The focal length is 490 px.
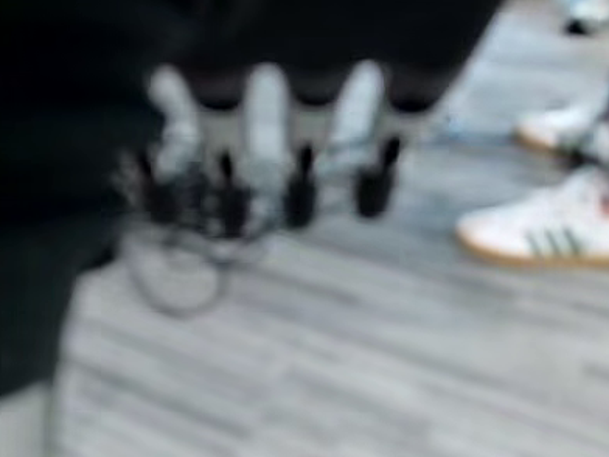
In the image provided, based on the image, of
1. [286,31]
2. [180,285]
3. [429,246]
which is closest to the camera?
[286,31]

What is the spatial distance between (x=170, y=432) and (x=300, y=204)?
522 mm

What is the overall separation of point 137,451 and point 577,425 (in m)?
0.57

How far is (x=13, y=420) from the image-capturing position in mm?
88

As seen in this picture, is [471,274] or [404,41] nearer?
[404,41]

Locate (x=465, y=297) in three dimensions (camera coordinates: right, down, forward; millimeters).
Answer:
(261, 115, 810)

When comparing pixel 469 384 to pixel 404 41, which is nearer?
pixel 404 41

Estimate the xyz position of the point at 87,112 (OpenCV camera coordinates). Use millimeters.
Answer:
(-31, -16, 72)

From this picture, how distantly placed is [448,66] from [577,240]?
0.85 meters

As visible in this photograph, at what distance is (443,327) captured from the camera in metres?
0.76

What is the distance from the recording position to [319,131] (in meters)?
0.15

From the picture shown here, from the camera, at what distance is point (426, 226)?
959mm

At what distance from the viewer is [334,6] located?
0.354 ft

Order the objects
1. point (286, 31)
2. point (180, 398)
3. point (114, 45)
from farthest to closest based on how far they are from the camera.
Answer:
point (180, 398)
point (286, 31)
point (114, 45)

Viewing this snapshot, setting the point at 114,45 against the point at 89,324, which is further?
the point at 89,324

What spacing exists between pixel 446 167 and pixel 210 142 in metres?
1.03

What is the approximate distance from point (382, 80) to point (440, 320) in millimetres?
691

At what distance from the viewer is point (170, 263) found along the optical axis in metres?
0.87

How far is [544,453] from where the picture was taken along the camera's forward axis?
595 millimetres

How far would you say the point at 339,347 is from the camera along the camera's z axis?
2.367 feet

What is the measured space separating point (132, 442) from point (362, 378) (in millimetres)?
323

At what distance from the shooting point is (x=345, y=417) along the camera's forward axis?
62.7 centimetres

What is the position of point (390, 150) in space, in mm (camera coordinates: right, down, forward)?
(26, -23, 157)
